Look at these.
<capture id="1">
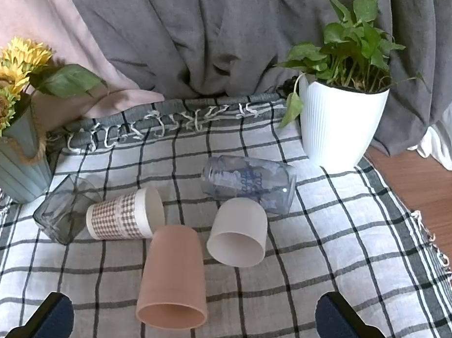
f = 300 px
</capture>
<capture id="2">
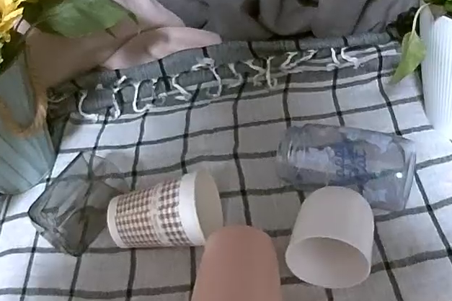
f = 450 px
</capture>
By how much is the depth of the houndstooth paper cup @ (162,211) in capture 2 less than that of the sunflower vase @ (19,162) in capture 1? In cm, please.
5.7

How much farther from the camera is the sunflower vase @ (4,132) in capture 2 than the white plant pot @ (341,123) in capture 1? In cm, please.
5.6

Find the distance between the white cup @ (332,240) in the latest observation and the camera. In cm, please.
33.3

